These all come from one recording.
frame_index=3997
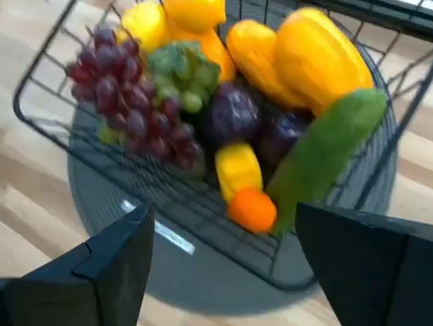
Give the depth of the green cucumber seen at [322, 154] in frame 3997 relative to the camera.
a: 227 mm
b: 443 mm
a: 227 mm

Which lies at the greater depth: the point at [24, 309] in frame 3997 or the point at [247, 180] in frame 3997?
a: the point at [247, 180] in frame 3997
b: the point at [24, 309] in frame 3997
a: the point at [247, 180] in frame 3997

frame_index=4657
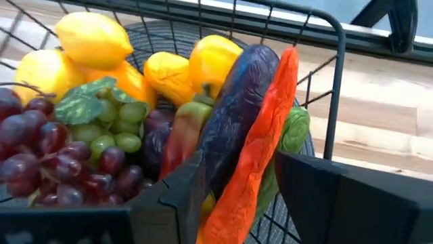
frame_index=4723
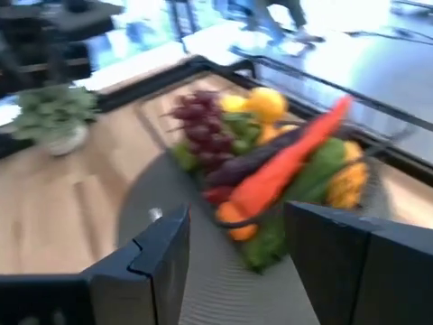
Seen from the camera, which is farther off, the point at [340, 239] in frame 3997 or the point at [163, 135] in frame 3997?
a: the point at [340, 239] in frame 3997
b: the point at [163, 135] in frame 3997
b: the point at [163, 135] in frame 3997

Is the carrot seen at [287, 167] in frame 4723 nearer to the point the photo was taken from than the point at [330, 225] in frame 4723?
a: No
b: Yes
a: No

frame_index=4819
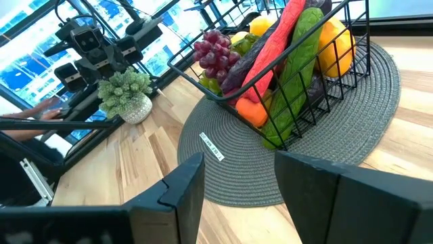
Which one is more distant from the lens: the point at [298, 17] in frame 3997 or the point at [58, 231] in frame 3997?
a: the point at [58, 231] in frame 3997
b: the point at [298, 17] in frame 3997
a: the point at [58, 231] in frame 3997

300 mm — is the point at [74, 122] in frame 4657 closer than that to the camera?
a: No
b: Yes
b: Yes

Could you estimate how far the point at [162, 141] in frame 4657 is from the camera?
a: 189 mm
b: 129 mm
a: 189 mm

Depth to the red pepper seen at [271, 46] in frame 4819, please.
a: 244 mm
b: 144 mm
a: 244 mm

